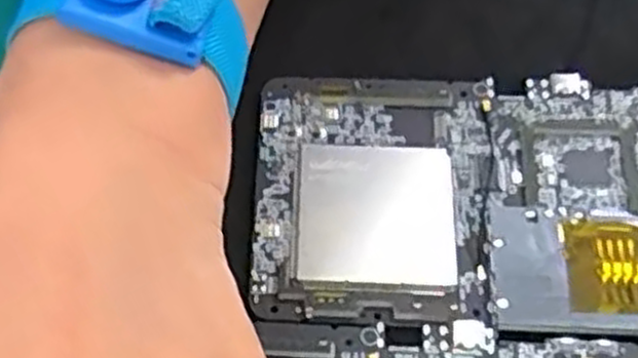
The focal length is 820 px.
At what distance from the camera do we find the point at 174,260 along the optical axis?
16.9 cm

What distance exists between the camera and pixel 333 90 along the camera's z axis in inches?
9.29

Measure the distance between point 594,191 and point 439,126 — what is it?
0.146 feet

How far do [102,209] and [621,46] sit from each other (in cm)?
16.4

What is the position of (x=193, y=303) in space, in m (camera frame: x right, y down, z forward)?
(-0.026, 0.025, 0.167)

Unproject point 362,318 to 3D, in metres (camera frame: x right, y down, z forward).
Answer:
(0.011, 0.035, 0.209)

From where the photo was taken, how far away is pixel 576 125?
9.25 inches

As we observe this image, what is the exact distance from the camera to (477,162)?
0.229 meters

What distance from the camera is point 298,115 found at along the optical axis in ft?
0.771

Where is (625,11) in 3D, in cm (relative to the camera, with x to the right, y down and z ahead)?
(9.2, -5.1, 25.8)

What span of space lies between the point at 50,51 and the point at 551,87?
13.8 cm

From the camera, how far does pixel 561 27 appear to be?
252 mm

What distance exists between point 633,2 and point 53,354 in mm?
201

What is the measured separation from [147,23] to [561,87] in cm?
12.3

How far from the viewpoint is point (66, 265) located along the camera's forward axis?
0.518 ft

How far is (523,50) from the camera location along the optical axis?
0.246m

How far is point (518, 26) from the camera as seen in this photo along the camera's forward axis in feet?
0.825

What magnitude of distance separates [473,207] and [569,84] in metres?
0.048
